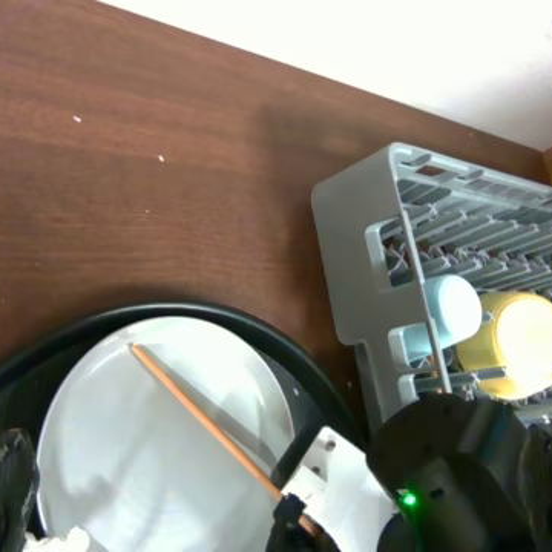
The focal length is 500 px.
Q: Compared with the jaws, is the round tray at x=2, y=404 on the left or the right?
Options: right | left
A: left
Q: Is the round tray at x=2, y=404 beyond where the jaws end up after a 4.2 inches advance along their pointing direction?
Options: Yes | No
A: Yes
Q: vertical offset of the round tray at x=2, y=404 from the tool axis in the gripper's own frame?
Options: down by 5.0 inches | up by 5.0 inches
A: down by 5.0 inches
